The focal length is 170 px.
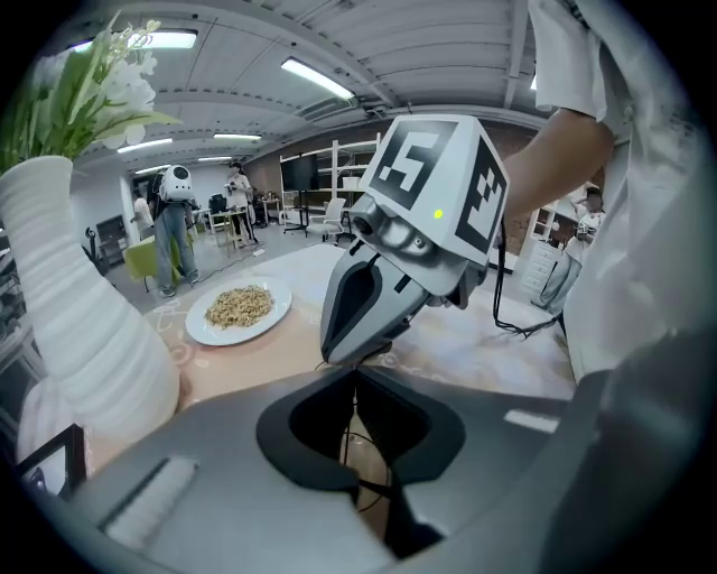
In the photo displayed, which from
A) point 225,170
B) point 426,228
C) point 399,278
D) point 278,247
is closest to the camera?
point 426,228

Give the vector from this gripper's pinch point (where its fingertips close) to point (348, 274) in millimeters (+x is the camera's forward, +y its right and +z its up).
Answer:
(43, -11, 62)

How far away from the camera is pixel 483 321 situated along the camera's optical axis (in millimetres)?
212

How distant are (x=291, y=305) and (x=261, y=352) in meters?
0.085

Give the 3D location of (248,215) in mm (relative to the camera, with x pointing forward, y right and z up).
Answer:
(2724, -1946, 1260)

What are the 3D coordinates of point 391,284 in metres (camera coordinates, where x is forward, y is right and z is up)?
(0.128, 0.030, -0.001)

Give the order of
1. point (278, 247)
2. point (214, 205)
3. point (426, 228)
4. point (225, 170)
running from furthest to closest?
point (225, 170) → point (214, 205) → point (278, 247) → point (426, 228)

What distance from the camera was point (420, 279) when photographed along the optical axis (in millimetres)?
115

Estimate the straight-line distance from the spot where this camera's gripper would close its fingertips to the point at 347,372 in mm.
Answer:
30

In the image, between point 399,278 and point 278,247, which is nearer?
point 399,278

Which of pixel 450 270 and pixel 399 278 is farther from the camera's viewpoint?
pixel 399 278

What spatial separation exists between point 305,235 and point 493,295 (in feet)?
12.395

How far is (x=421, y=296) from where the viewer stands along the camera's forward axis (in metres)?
0.115

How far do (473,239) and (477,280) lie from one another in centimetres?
4.5

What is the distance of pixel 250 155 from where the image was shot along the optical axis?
424.3cm

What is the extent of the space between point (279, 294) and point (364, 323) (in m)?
0.161

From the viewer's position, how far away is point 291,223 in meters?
4.383

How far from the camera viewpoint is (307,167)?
3.234 metres

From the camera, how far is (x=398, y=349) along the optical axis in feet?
0.575

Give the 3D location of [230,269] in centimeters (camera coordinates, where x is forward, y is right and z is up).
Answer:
(211.3, -176.3, 19.7)

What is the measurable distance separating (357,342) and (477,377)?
135 mm

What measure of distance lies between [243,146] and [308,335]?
6501 millimetres

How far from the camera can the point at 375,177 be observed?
0.388 feet

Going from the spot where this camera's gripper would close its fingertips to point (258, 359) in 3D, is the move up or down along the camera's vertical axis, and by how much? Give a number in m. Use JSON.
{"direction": "down", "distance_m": 0.026}

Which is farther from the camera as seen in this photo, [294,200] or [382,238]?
[294,200]

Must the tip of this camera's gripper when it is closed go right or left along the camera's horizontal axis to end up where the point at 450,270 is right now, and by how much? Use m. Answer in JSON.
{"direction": "right", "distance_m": 0.059}

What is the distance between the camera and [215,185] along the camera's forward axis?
3.854 m
